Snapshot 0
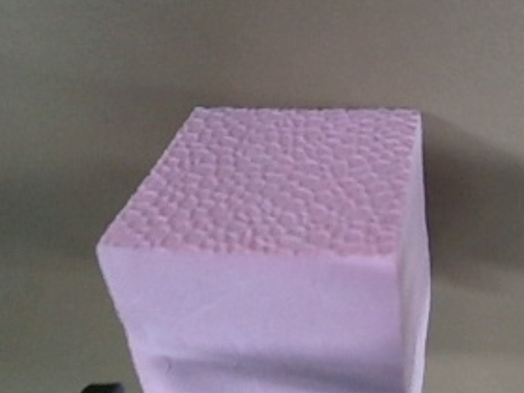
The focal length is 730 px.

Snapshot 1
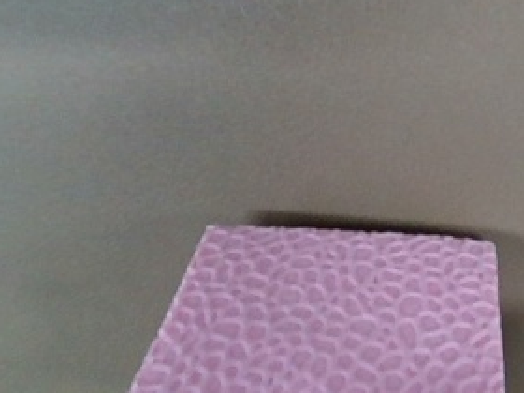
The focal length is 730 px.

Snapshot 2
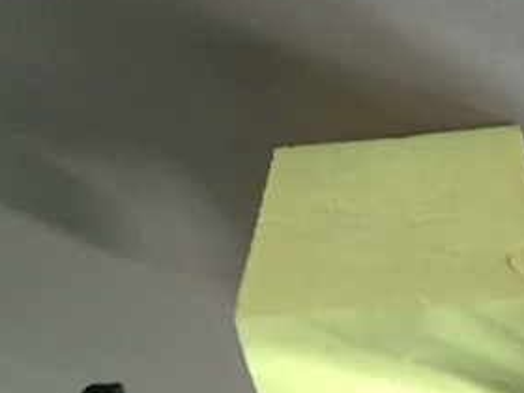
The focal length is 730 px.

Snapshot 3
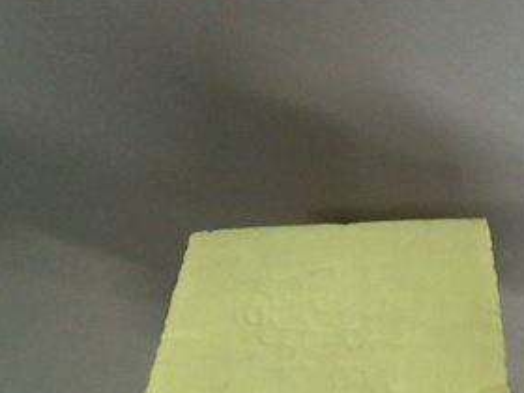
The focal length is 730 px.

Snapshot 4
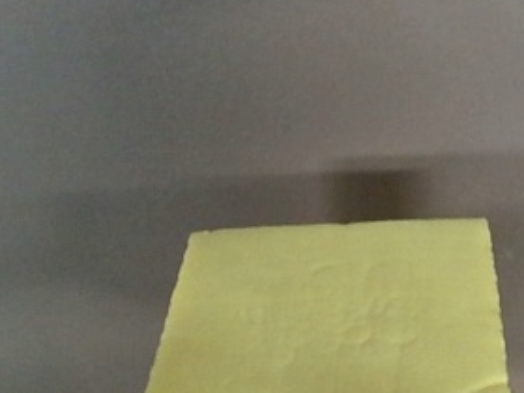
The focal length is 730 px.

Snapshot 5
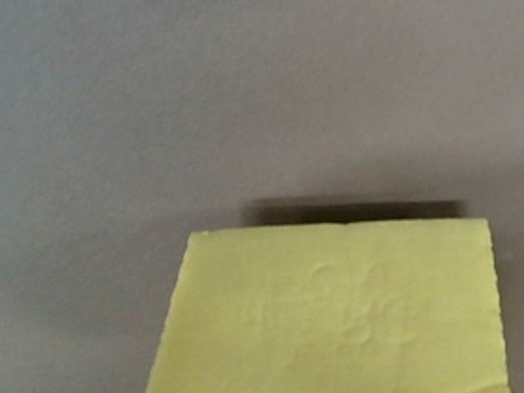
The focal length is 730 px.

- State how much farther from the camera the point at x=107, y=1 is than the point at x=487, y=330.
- Approximately 0.023 meters
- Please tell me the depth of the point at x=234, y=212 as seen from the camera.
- Approximately 0.172 meters
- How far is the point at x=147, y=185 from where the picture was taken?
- Approximately 0.172 meters
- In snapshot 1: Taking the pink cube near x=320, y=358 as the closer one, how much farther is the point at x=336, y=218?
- Approximately 0.040 meters
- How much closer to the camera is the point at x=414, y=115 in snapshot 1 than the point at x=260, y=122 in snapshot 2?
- 0.038 meters
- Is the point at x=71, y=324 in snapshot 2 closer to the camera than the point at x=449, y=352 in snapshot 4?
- No
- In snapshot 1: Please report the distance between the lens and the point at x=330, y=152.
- Approximately 0.151 meters
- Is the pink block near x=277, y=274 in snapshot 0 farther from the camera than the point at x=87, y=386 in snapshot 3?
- No
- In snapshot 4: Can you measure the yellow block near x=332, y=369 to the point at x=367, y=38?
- Approximately 0.082 meters
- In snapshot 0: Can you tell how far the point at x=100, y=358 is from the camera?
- Approximately 0.253 meters
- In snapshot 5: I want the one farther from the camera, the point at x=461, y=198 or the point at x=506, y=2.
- The point at x=461, y=198
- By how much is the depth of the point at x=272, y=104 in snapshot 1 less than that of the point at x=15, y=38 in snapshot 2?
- 0.025 meters
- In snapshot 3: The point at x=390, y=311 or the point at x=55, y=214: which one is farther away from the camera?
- The point at x=55, y=214
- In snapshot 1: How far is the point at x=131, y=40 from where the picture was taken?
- Approximately 0.154 meters
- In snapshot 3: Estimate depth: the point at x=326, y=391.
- Approximately 0.125 meters
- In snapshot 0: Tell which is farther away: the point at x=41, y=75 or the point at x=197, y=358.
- The point at x=41, y=75
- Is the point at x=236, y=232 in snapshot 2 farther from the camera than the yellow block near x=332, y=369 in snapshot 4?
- Yes
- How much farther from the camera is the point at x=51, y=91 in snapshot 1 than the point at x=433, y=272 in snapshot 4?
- 0.028 meters
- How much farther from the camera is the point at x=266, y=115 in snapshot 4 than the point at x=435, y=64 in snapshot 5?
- 0.046 meters
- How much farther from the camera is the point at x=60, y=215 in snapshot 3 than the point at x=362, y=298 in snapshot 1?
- 0.074 meters
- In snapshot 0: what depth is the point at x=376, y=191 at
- Approximately 0.143 meters
